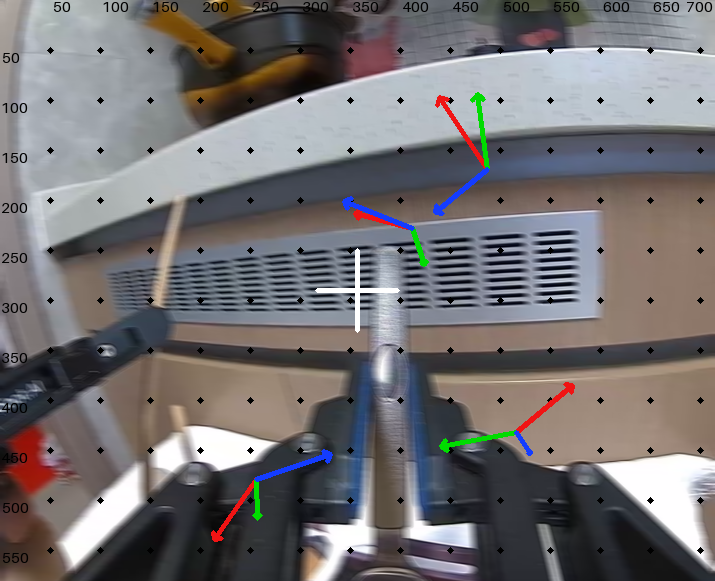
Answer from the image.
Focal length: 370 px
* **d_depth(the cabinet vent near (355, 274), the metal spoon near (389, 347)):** 16.7 cm
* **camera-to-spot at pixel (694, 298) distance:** 19.6 cm
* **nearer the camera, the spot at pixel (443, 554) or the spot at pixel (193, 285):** the spot at pixel (443, 554)
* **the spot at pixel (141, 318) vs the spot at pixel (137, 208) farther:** the spot at pixel (137, 208)
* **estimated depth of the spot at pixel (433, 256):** 27.0 cm
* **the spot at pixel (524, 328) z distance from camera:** 26.0 cm
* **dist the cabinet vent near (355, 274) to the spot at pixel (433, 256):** 6.6 cm
